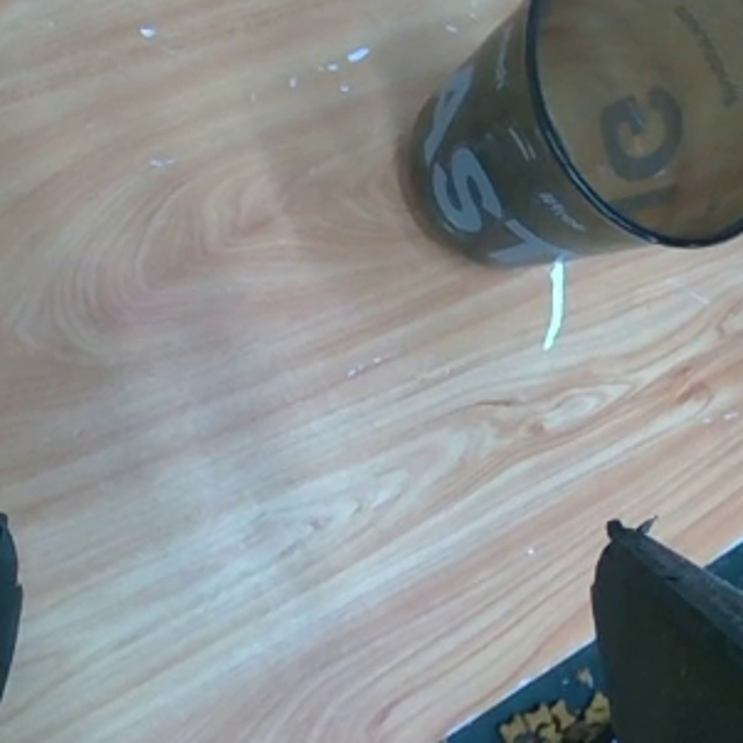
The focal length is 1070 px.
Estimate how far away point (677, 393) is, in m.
0.39
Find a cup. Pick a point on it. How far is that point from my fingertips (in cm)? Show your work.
Where the fingertips would meet: at (305, 543), depth ~ 14.9 cm
Cup: at (606, 134), depth ~ 35.1 cm
Forward = object depth - fingertip depth = 35.1 - 14.9 = 20.2 cm
Right of the fingertips ~ 9.7 cm
Down from the fingertips ~ -11.1 cm
Straight-line distance = sqrt(forward**2 + right**2 + down**2) = sqrt(20.2**2 + 9.7**2 + (-11.1)**2) = 25.0 cm
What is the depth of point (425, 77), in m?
0.36
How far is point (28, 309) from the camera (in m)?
0.30
